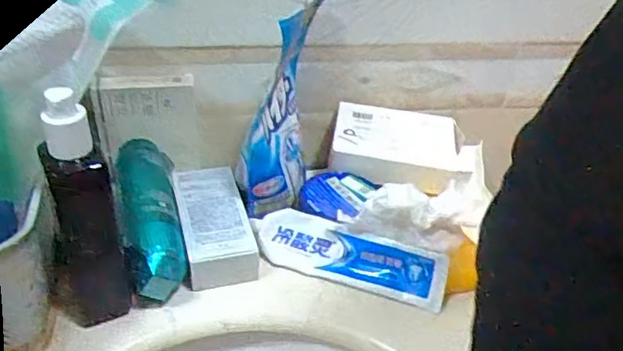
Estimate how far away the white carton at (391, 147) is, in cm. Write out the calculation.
Edges: (332, 139), (472, 162)
Physical size ≈ 12.7 cm
Size in the image = √((472 − 332)² + (162 − 139)²) = 142 px
Focal length ≈ 600 px
Distance from the camera = focal length × physical size ÷ size in the image = 600 × 12.7 ÷ 142 = 53.7 cm
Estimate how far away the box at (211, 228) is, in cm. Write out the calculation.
Edges: (206, 168), (226, 286)
Physical size ≈ 9.4 cm
Size in the image = √((226 − 206)² + (286 − 168)²) = 120 px
Distance from the camera = focal length × physical size ÷ size in the image = 600 × 9.4 ÷ 120 = 47.0 cm
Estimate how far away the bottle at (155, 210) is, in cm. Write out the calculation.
Edges: (138, 138), (162, 303)
Physical size ≈ 13.2 cm
Size in the image = √((162 − 138)² + (303 − 138)²) = 167 px
Distance from the camera = focal length × physical size ÷ size in the image = 600 × 13.2 ÷ 167 = 47.4 cm
